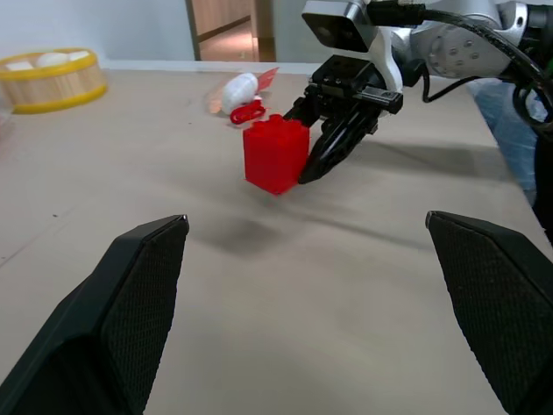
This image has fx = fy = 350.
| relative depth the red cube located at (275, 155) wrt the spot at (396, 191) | -91 mm |
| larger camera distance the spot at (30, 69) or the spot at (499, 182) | the spot at (30, 69) |
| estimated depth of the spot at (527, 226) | 260 mm |
